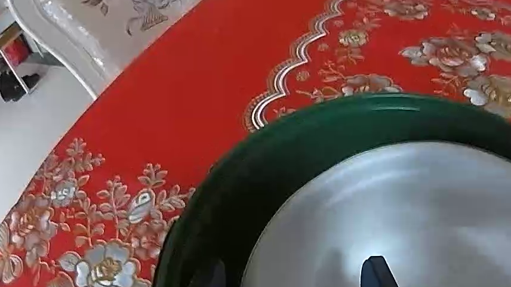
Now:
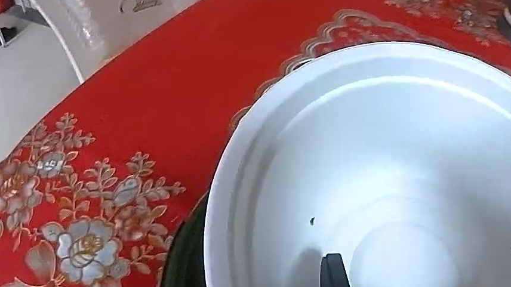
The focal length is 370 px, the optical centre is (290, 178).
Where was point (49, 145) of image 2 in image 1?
[61, 174]
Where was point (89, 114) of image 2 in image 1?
[97, 136]
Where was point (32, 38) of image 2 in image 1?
[54, 81]
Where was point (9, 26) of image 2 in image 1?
[30, 74]
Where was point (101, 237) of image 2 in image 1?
[118, 260]
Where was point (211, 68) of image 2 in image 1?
[217, 65]
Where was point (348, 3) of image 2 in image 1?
out of view
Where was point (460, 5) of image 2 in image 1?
out of view
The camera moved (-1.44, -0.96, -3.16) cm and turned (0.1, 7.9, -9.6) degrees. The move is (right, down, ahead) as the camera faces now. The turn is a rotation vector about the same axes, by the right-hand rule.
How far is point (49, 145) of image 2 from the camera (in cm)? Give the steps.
Match in image 1: (61, 174)
Lens distortion: too large to triangulate
Depth ≈ 26.8 cm
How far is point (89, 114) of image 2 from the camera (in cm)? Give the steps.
Match in image 1: (97, 136)
Lens distortion: too large to triangulate
Depth ≈ 29.3 cm
